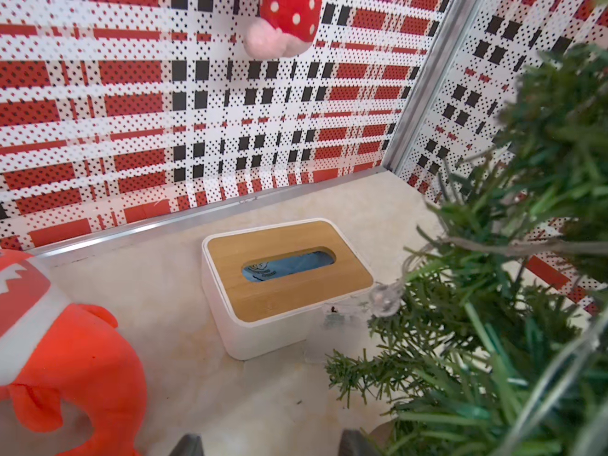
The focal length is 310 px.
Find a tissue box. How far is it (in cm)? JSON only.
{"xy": [263, 307], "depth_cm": 30.1}
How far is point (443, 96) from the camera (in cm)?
62.6
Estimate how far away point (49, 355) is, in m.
0.227
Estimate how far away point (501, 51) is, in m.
0.535
